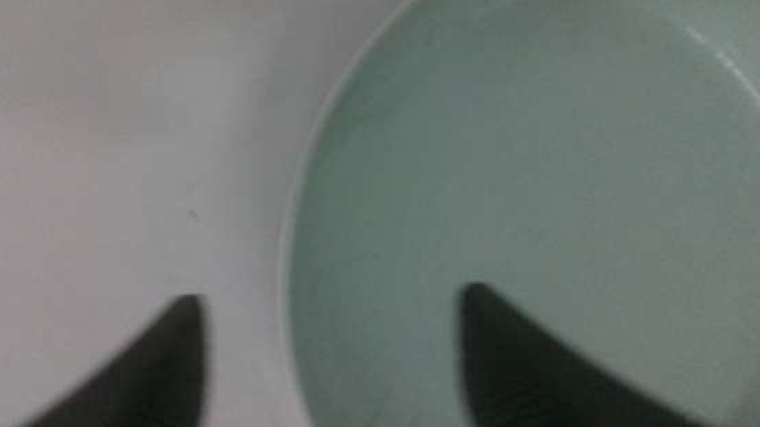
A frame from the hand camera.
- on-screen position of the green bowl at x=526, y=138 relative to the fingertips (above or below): Above.
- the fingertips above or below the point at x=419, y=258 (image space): Below.
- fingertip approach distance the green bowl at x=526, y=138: 83mm.
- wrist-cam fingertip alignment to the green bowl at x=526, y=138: 59mm to the right, then 11mm up.
